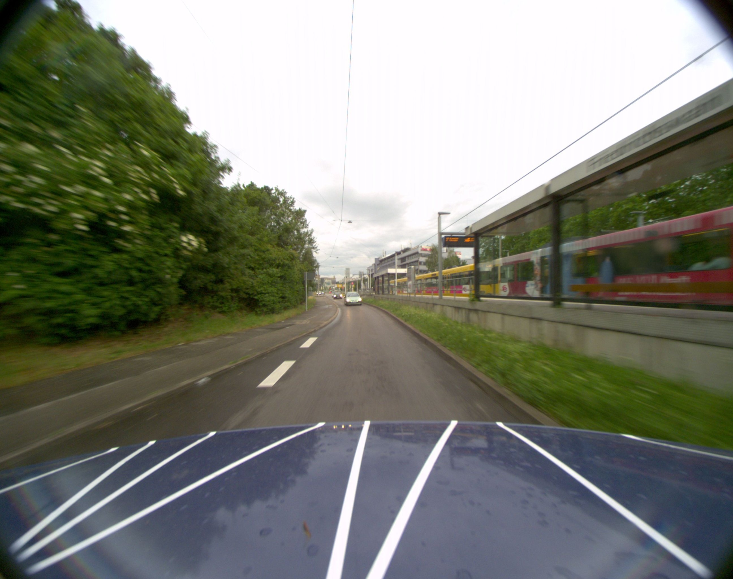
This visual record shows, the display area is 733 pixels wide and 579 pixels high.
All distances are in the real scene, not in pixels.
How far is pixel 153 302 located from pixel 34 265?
2116 millimetres

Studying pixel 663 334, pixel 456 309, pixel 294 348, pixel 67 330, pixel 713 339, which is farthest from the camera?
pixel 456 309

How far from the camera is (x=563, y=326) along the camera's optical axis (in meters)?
5.08

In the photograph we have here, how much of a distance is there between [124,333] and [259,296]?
5.84 meters

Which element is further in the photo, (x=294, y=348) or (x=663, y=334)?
(x=294, y=348)

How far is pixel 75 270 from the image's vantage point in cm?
498

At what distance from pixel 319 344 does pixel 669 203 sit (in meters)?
34.7

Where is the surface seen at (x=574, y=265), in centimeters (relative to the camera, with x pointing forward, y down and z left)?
(1156, -119, -928)

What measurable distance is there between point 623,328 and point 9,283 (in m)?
10.3

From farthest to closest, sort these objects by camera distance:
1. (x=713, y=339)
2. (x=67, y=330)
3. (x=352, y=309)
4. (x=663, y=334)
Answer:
1. (x=352, y=309)
2. (x=67, y=330)
3. (x=663, y=334)
4. (x=713, y=339)

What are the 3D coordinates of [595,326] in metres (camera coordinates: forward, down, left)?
(4.42, 0.59, -3.90)

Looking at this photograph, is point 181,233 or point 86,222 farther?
point 181,233

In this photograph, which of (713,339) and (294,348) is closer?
(713,339)

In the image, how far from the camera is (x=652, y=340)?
3.58 meters

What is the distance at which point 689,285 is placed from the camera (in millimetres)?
7581

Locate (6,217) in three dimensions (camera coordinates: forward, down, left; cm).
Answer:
(428, -124, 602)

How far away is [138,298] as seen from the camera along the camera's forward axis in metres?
6.30

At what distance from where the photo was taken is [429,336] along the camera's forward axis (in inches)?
312

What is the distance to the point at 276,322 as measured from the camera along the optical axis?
12.5 metres

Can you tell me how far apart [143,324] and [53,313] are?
7.19 ft

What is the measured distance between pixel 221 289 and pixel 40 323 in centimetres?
562

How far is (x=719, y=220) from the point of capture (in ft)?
22.5

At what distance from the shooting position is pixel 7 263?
201 inches
